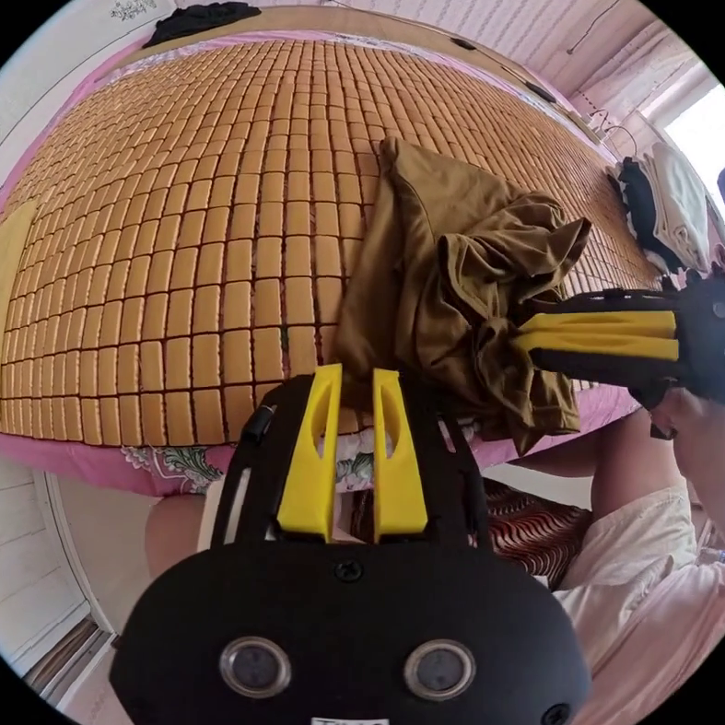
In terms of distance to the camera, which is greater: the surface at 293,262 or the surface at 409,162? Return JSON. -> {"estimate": "surface at 409,162"}
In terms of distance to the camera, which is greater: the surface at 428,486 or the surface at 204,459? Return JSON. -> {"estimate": "surface at 204,459"}
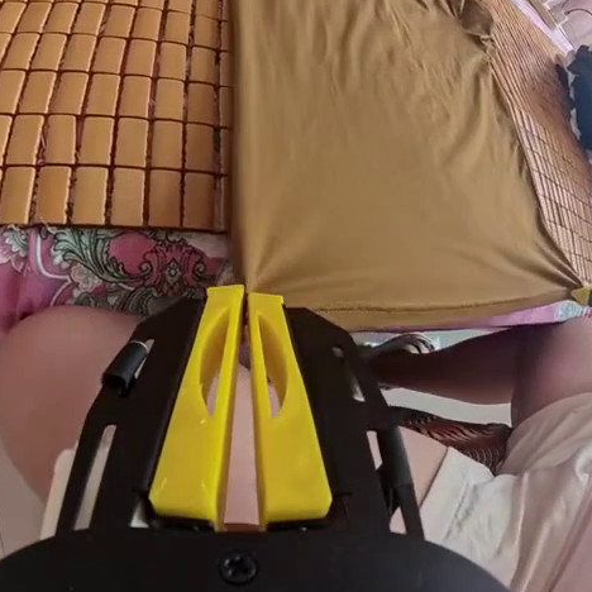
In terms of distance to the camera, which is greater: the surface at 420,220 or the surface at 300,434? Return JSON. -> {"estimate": "surface at 420,220"}
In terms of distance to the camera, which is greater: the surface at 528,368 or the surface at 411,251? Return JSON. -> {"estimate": "surface at 528,368"}
